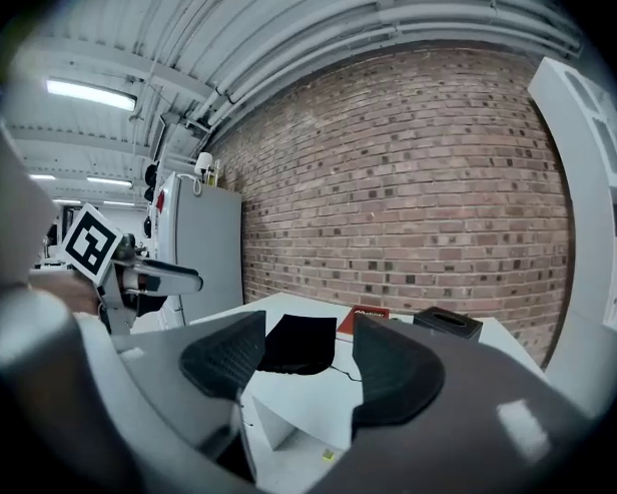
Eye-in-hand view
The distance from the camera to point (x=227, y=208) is 1040mm.
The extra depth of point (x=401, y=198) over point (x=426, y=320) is 225mm.
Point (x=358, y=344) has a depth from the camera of 93mm.
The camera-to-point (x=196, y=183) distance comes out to 811mm.
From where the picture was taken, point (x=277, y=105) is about 1004mm away.
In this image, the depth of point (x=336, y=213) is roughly 794mm.
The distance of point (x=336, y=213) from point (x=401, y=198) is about 336mm.
